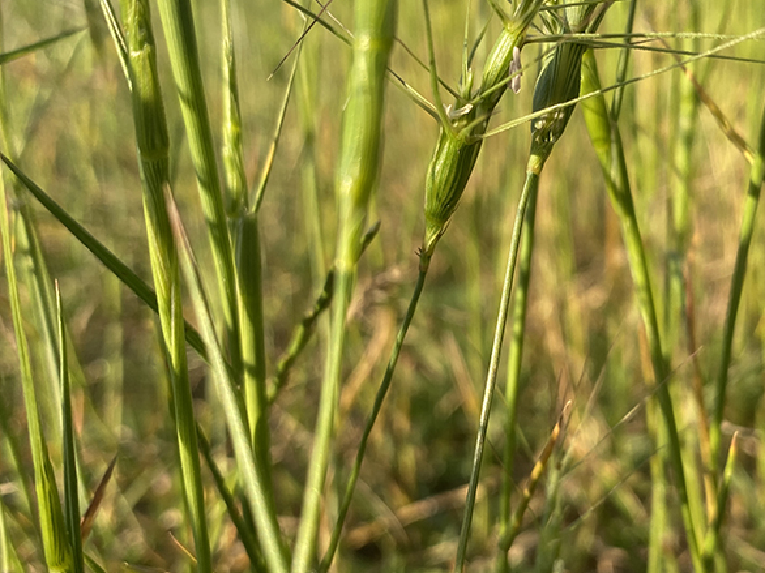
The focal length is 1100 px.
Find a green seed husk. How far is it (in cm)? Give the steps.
Location: (465, 141)
Endpoints: (423, 269), (525, 16)
Span in pixels = √((525 − 423)² + (269 − 16)²) = 273 px
Actual span ≈ 2.5 cm
Distance = focal length × actual span ÷ span in pixels = 1100 × 2.5 ÷ 273 = 10.1 cm
